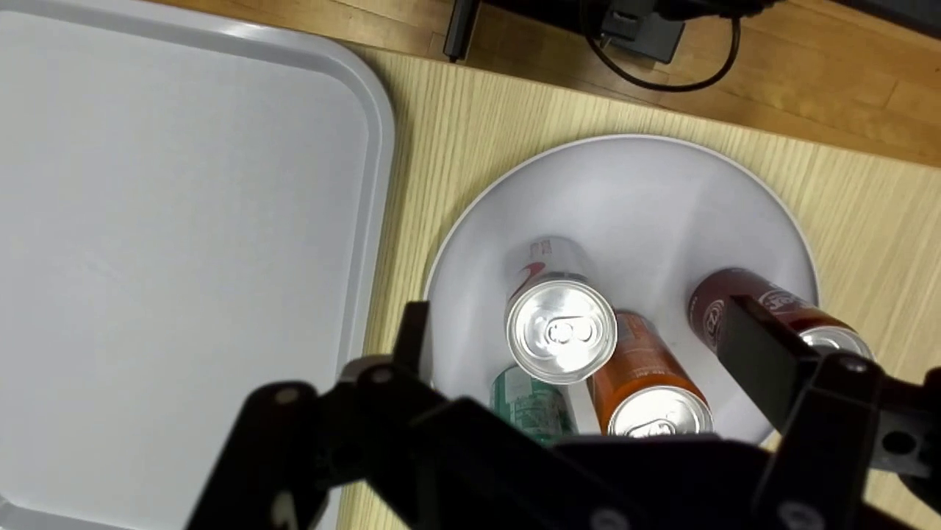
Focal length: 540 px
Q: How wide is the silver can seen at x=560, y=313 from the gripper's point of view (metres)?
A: About 0.051 m.
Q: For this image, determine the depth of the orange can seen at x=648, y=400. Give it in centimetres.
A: Maybe 27.7 cm.
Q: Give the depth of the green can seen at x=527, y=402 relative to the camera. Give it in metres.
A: Close to 0.328 m.
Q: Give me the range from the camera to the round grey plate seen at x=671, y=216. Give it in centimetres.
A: About 35.3 cm.
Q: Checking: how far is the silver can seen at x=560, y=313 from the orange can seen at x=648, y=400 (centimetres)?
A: The distance is about 6.6 cm.
